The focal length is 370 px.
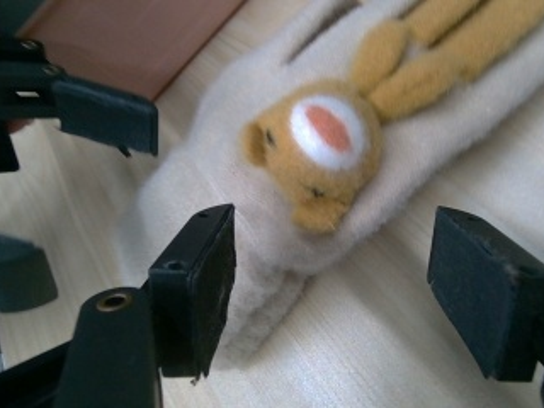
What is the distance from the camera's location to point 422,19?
0.395 feet

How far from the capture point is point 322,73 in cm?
13.2

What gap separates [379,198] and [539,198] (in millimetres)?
54

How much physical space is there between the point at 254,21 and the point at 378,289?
166 millimetres

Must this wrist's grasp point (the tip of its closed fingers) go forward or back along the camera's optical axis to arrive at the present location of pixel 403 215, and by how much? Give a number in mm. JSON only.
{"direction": "forward", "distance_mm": 25}

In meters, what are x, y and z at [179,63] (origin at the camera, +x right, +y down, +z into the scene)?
(-0.054, -0.082, 0.220)

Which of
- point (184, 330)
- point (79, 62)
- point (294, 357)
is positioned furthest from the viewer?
point (79, 62)

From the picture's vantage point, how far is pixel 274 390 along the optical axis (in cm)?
14.0

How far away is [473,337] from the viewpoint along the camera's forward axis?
0.075 m

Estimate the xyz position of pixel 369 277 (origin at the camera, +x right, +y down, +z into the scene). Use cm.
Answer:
(3.7, 2.8, 13.6)

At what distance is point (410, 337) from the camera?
12.2 cm

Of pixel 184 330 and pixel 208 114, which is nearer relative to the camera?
pixel 184 330

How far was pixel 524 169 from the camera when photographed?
0.121 metres

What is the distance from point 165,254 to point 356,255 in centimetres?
8.7

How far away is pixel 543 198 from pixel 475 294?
0.218ft

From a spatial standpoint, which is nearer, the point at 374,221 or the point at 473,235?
the point at 473,235

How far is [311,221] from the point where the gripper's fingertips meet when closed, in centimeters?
0.4

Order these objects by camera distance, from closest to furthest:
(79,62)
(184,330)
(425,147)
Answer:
(184,330) < (425,147) < (79,62)

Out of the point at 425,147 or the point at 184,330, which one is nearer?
the point at 184,330

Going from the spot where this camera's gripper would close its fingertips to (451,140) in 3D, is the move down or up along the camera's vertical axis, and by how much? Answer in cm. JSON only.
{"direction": "up", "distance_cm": 2.8}

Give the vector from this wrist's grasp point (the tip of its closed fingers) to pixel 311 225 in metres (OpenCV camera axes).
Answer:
(-0.004, 0.000, 0.001)

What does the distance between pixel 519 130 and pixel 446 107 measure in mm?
33

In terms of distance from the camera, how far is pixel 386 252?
0.444ft

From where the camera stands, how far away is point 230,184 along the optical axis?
131 millimetres

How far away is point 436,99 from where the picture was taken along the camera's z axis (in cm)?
11.5

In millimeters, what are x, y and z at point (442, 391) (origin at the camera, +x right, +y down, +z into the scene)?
(54, 60, 113)
